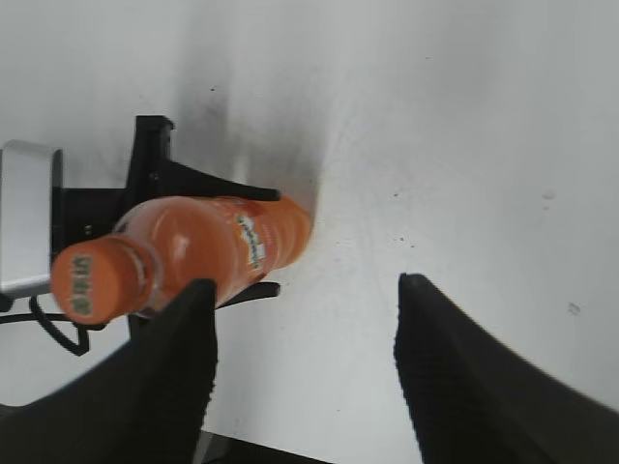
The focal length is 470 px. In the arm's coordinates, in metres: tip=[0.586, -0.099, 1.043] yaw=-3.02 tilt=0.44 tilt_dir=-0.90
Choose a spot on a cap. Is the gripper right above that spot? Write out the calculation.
Cap: at (102, 279)
Going straight down, the gripper lands at: (379, 229)
Gap right in the image ~ -0.077 m
Gap up in the image ~ 0.001 m
Image right, in the arm's axes = (cos(yaw), sin(yaw)) = (cos(-3.02), sin(-3.02)) = (-0.993, -0.121)
Image up, in the arm's axes = (-sin(yaw), cos(yaw)) = (0.121, -0.993)
Move = gap right * image right + gap up * image up = -0.077 * (-0.993, -0.121) + 0.001 * (0.121, -0.993) = (0.077, 0.008) m
Target = tip + move = (0.586, -0.099) + (0.077, 0.008) = (0.663, -0.091) m
Length of the move = sqrt(0.077**2 + 0.008**2) = 0.077 m
Lined up (within 0.02 m)? 0.077 >= 0.02, so no
